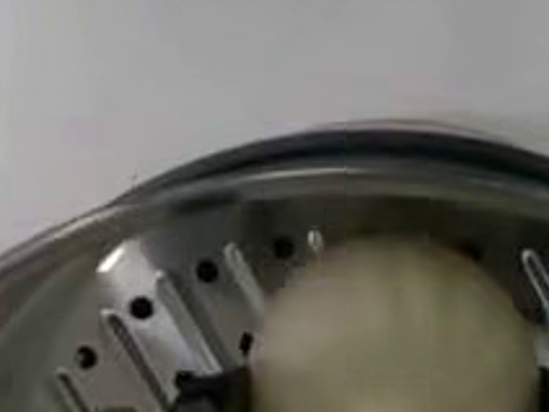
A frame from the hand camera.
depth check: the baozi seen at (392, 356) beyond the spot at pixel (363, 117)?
no
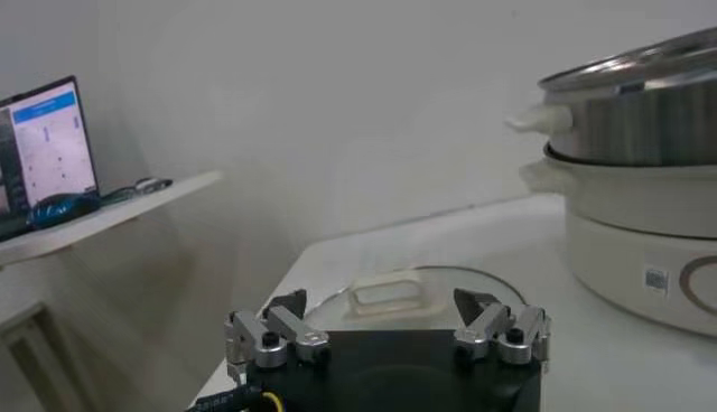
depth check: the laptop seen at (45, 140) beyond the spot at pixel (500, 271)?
yes
